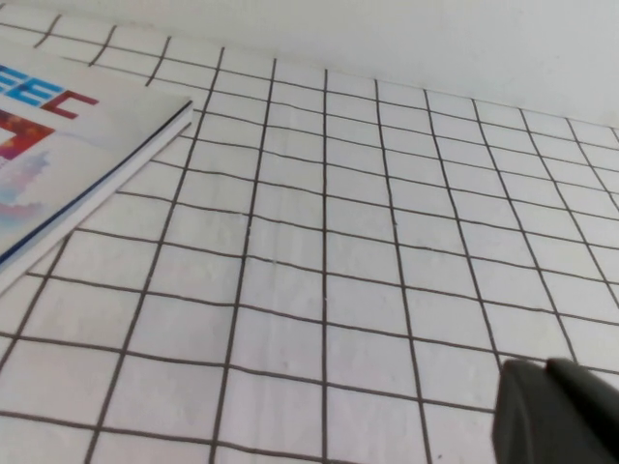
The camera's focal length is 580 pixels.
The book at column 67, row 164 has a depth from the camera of 0.361 m.
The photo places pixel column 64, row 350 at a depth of 0.275 m.
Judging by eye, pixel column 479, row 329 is 0.346 m from the camera.
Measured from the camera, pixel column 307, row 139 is 0.466 m away.
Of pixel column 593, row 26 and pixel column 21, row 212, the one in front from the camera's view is pixel column 21, row 212.
